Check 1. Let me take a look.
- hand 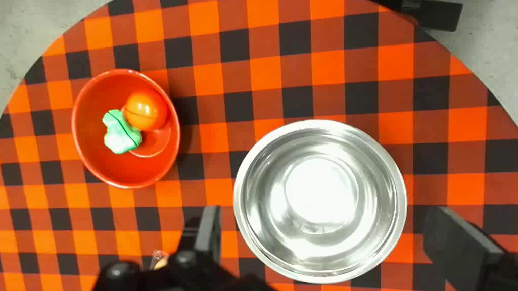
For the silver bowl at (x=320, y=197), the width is 204 millimeters.
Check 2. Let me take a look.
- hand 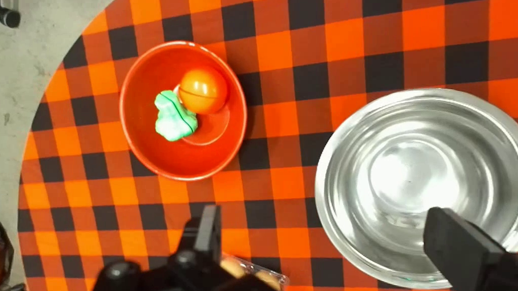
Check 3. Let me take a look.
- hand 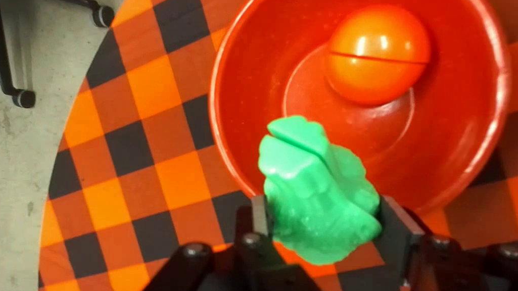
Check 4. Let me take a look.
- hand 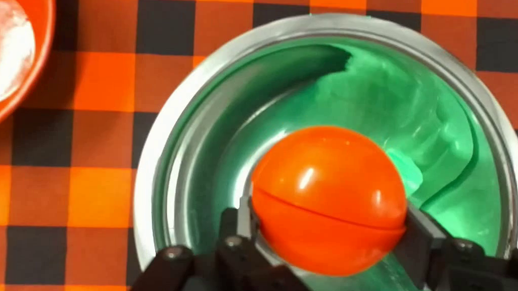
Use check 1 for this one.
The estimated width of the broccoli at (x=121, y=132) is 56 millimeters.
